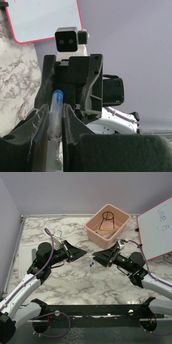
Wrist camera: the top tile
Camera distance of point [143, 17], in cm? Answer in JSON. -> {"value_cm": 70.0}
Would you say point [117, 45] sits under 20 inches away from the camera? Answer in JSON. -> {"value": false}
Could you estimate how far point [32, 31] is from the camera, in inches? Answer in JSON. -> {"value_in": 21.8}
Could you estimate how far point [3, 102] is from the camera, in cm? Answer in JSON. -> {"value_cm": 46.8}
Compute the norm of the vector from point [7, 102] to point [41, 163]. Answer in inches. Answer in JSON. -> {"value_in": 18.6}
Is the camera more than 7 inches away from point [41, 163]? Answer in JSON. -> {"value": false}
